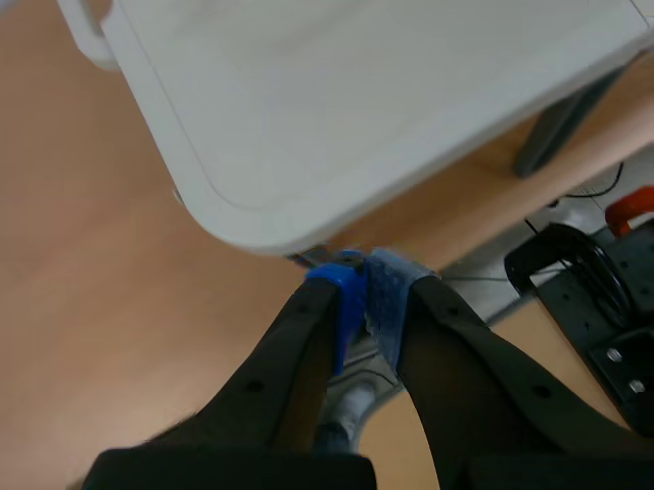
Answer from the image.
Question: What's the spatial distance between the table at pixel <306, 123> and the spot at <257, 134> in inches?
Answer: ~1.2 in.

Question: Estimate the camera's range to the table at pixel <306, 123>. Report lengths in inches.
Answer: ~9.2 in.

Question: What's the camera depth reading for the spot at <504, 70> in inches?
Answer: ~8.7 in.

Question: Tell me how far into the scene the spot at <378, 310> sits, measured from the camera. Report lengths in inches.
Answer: ~4.9 in.

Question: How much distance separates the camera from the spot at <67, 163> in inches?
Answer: ~21.6 in.

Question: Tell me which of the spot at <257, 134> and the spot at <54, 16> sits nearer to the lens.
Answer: The spot at <257, 134>.

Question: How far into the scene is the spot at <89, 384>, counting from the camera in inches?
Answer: ~19.0 in.

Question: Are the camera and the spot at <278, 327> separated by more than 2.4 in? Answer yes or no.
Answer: Yes.

